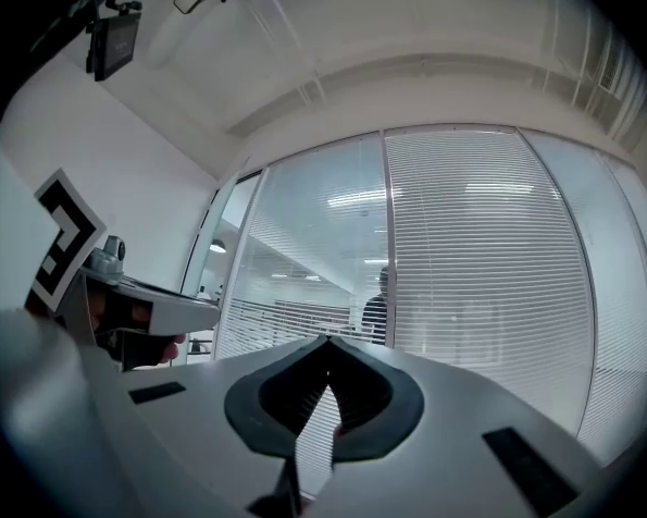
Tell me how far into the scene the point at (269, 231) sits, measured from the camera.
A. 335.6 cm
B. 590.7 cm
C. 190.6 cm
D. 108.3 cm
D.
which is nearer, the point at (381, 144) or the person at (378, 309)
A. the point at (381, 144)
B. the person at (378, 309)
B.
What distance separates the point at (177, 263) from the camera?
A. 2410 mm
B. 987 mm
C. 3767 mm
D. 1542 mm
D.
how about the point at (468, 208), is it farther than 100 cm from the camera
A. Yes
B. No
B.
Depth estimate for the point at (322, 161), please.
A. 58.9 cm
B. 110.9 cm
B.
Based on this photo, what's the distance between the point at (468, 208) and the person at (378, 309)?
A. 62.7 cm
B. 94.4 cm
A.
